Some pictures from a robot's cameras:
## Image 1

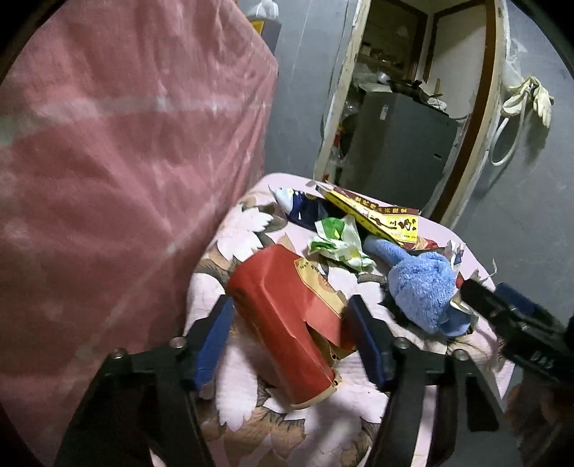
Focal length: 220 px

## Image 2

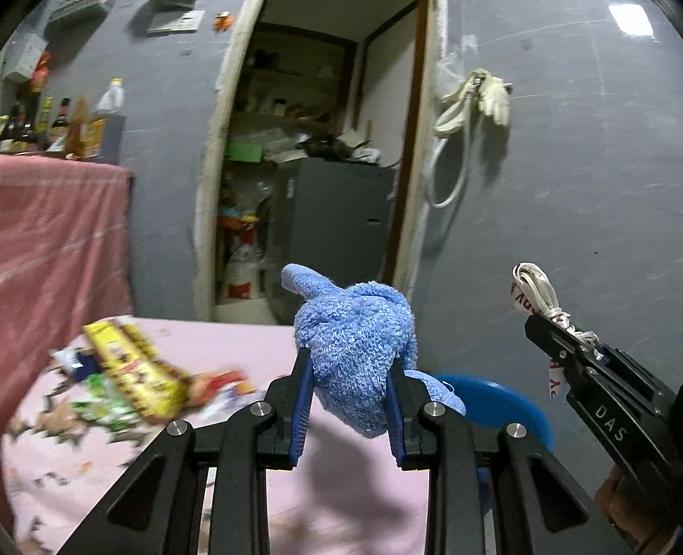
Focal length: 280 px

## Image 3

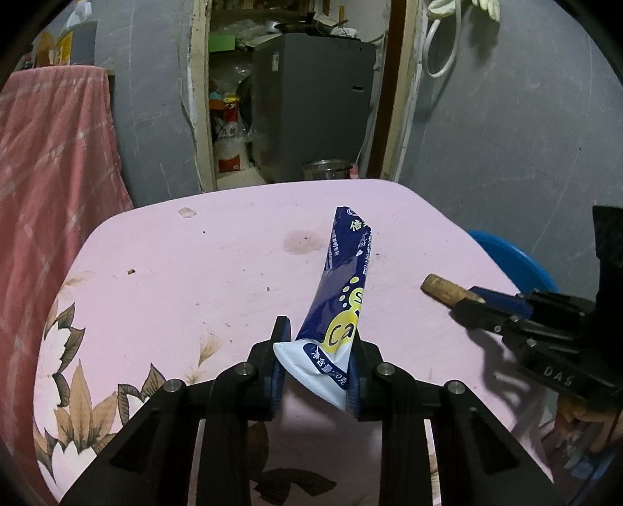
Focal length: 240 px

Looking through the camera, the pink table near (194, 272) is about 6.7 inches away.
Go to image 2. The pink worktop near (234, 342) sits 14.3 inches from the camera.
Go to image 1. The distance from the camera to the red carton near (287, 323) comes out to 3.9 inches.
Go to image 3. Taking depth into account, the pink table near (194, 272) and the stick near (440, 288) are 7.5 inches apart.
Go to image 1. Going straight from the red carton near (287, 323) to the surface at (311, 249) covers 4.8 inches.
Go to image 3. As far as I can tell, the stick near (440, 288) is 6.4 inches from the camera.
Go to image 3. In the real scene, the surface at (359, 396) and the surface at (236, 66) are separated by 75.2 inches, point to point.
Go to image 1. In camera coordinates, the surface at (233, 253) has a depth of 7.8 inches.
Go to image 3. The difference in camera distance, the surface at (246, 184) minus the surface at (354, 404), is 49.5 inches.
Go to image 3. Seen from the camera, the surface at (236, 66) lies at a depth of 47.2 inches.
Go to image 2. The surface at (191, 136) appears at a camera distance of 24.7 inches.
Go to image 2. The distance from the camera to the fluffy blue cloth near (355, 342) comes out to 4.2 inches.
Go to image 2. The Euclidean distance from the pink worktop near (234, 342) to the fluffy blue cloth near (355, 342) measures 12.1 inches.
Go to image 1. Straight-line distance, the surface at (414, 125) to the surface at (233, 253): 49.4 inches.
